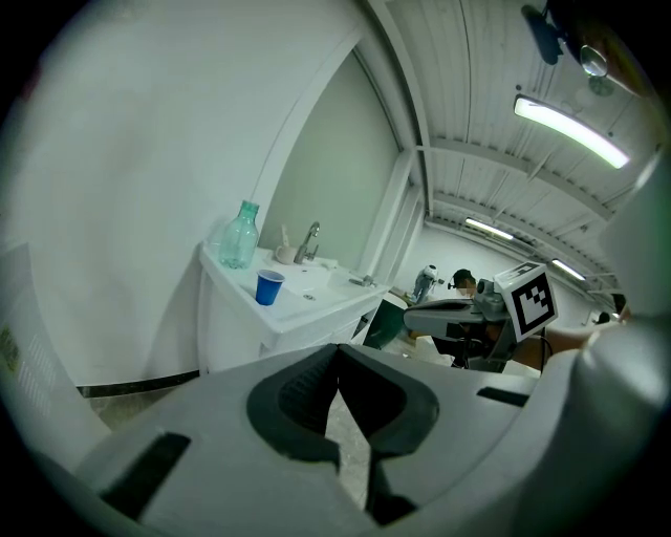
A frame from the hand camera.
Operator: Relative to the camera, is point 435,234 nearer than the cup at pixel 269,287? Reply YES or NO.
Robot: NO.
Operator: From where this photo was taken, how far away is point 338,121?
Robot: Roughly 0.934 m.
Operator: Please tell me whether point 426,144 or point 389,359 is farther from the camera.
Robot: Point 426,144.
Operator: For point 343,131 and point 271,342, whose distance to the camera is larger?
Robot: Point 343,131.
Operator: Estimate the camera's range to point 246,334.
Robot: Roughly 0.327 m.
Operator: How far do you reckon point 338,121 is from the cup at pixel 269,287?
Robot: Roughly 1.282 m.
